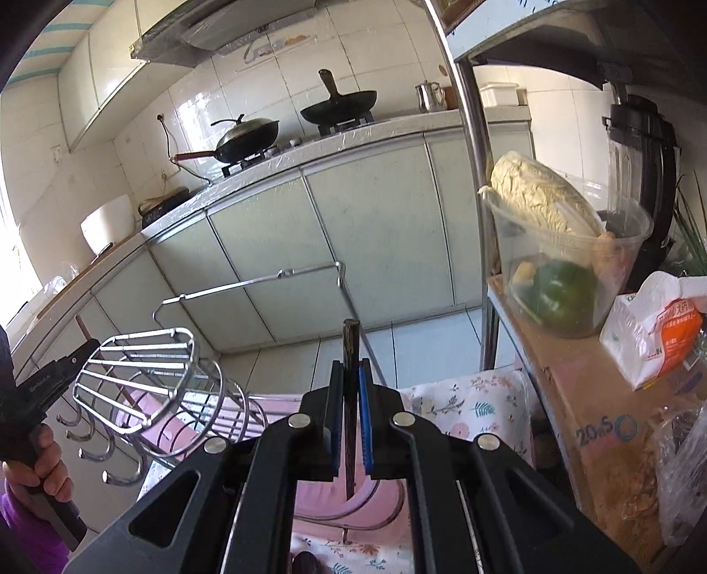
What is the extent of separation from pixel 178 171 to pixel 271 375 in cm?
128.0

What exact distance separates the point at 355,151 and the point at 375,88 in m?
0.63

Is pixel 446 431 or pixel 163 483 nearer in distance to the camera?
pixel 163 483

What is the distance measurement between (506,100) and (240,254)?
1.06 metres

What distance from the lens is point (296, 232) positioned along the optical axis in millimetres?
888

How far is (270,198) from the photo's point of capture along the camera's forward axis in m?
0.82

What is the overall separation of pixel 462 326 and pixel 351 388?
1.01 metres

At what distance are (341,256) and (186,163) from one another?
1.16 m

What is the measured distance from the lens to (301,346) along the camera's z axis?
47.45 inches

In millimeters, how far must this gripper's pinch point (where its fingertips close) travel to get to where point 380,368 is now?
892

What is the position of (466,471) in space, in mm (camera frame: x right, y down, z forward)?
(32, 49, 61)

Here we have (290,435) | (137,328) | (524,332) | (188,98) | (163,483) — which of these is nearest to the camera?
(163,483)

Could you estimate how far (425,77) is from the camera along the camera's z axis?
934 mm

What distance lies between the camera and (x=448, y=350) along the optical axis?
3.145 ft

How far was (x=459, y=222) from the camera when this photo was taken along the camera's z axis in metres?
0.83

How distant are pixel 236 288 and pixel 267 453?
3.519 feet

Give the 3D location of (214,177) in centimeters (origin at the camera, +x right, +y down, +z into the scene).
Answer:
(-77.8, -69.4, 128.0)

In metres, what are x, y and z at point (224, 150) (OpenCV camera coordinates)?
(-0.516, -0.604, 0.887)

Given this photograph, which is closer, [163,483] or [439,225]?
[163,483]

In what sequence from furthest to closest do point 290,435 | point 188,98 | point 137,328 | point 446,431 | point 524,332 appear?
point 188,98 > point 137,328 > point 524,332 > point 446,431 > point 290,435

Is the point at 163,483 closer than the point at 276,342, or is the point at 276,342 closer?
the point at 163,483

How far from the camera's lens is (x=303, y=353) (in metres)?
1.17

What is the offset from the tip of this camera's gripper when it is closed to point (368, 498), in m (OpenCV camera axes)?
(0.006, 0.057, -0.026)

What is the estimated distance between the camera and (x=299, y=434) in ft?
0.24

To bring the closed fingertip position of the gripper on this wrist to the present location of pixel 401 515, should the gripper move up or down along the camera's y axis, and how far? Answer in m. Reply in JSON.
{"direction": "down", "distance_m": 0.148}

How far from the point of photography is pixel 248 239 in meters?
0.91

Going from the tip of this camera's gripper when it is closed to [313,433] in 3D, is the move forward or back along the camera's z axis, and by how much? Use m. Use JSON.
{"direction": "back", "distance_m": 0.053}
